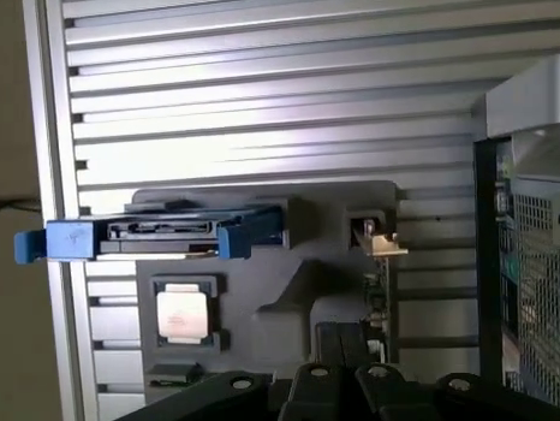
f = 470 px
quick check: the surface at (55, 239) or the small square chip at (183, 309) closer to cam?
the surface at (55, 239)
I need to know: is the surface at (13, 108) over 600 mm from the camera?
yes
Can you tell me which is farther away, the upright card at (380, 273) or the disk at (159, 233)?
the upright card
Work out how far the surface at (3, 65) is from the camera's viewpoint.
1384 mm
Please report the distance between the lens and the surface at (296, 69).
376 mm
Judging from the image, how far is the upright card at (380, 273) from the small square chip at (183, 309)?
167 mm
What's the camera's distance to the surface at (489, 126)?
298 mm
